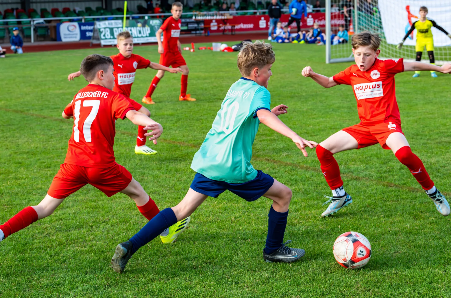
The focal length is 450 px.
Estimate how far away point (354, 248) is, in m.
3.236
